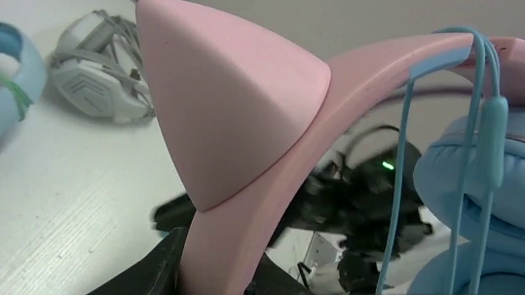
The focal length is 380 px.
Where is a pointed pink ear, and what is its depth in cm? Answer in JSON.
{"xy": [237, 92], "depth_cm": 8.7}
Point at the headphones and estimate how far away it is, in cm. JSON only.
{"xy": [96, 65], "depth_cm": 53.1}
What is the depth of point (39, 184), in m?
0.523
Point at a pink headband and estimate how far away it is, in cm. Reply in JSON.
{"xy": [252, 109], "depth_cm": 8.6}
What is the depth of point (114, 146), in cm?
61.1
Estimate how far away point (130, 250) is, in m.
0.561
